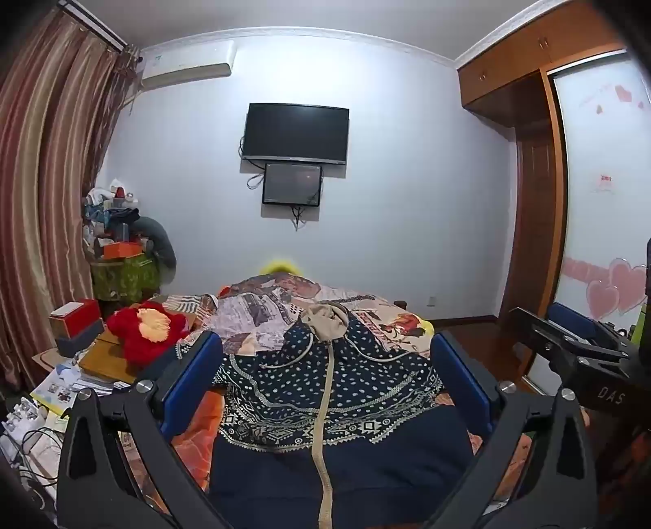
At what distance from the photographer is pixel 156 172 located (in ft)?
5.07

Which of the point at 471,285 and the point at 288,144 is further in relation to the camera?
the point at 471,285

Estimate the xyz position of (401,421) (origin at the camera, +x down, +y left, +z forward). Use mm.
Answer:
(238, -112, 307)

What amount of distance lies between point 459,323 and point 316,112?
87.26 inches

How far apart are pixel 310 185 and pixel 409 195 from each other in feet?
2.57

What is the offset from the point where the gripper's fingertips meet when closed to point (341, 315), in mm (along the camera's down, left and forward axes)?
(138, -47, 658)

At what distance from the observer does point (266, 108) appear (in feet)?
4.99

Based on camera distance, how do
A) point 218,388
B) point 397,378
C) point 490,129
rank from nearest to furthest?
point 218,388, point 397,378, point 490,129

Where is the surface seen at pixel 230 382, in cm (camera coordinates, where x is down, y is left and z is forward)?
(28.1, 22.6, 50.5)

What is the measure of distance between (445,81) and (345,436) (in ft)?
8.51

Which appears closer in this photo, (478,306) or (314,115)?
(314,115)

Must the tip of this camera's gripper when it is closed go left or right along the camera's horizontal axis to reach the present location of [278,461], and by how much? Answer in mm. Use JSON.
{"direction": "left", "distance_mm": 75}

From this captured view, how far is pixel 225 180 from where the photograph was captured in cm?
164.7

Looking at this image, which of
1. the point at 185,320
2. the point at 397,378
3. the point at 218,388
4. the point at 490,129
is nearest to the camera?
the point at 218,388

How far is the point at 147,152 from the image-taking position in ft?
4.91

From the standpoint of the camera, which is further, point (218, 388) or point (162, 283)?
point (162, 283)

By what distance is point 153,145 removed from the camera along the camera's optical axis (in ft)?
4.91

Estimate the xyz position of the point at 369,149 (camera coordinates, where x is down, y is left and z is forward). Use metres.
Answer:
(-0.848, -0.320, 1.729)

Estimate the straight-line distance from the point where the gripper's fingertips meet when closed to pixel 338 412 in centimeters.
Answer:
38.0

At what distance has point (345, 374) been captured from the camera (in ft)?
1.83

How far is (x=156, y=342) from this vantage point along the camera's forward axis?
593 millimetres

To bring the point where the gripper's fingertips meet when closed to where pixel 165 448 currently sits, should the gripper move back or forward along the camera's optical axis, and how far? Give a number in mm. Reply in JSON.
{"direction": "back", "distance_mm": 88}

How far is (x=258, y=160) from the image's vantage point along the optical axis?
5.416 feet

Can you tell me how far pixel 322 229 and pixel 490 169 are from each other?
1710 millimetres

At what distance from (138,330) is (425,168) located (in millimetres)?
2076

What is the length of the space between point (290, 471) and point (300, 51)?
7.761 feet

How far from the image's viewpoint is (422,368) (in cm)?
53.8
